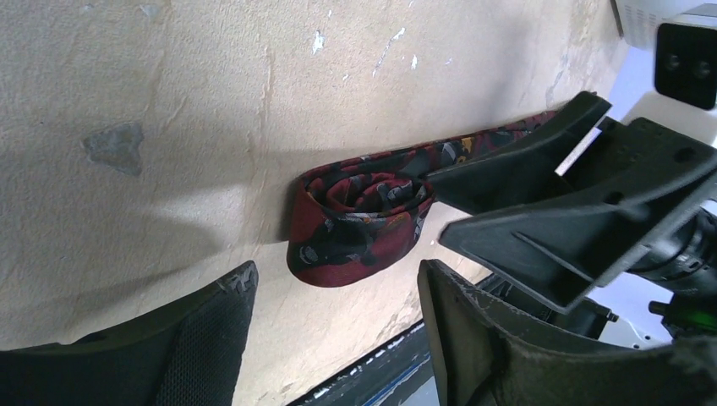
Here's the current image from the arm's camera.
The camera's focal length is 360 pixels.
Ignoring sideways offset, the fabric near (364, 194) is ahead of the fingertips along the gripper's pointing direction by 4.4 centimetres.
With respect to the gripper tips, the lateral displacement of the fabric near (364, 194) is 0.8 centimetres right.
